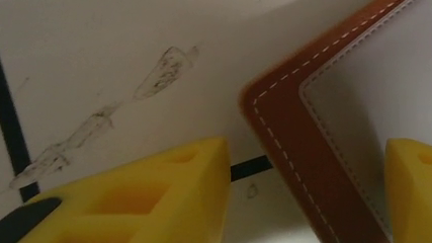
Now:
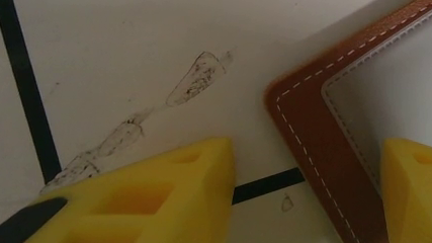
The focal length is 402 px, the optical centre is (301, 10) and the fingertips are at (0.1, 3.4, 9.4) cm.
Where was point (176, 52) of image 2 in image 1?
[143, 47]
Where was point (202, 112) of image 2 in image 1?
[170, 105]
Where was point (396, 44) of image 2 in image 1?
[367, 40]
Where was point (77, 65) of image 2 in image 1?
[46, 60]
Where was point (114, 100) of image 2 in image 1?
[83, 94]
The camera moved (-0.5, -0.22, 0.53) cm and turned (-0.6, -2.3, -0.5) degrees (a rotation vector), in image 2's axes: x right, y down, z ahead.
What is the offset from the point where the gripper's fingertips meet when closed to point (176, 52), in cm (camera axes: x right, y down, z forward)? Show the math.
Same point in image 1: (143, 47)
Lens distortion: small
Corrected for the turn = (143, 47) rotated by (0.6, 2.3, 0.5) degrees = (161, 41)
Disparity in x = 161 − 176 = -15 px
Pixels from centre = 161 − 301 = -140 px
Depth = (focal length × move right − pixels from centre × move ahead) ÷ disparity = (402 × (-0.5) − (-140) × 0.53) ÷ (-15) = (-201 − (-74.2)) ÷ (-15) = -126.8 ÷ (-15) = 8.5 cm
Right of the camera = (x − centre x) × depth ÷ focal length = (176 − 301) × 8.5 ÷ 402 = -2.6 cm
Down from the camera = (y − centre y) × depth ÷ focal length = (52 − 10) × 8.5 ÷ 402 = 0.9 cm
Offset = (right, down, depth) − fingertips = (-2.6, 0.9, 8.5) − (0.1, 3.4, 9.4) = (-2.7, -2.5, -0.9) cm
If I closed now, would that point be between the fingertips? no
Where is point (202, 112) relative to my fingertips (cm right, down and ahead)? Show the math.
Same point in image 1: (170, 105)
Lens distortion: small
Corrected for the turn = (170, 105) rotated by (0.6, 2.3, 0.5) degrees = (187, 98)
Disparity in x = 187 − 202 = -15 px
Pixels from centre = 187 − 301 = -114 px
Depth = (focal length × move right − pixels from centre × move ahead) ÷ disparity = (402 × (-0.5) − (-114) × 0.53) ÷ (-15) = (-201 − (-60.42)) ÷ (-15) = -140.58 ÷ (-15) = 9.4 cm
Right of the camera = (x − centre x) × depth ÷ focal length = (202 − 301) × 9.4 ÷ 402 = -2.3 cm
Down from the camera = (y − centre y) × depth ÷ focal length = (112 − 10) × 9.4 ÷ 402 = 2.4 cm
Offset = (right, down, depth) − fingertips = (-2.3, 2.4, 9.4) − (0.1, 3.4, 9.4) = (-2.4, -1.0, 0.0) cm
If I closed now, would that point be between the fingertips? maybe
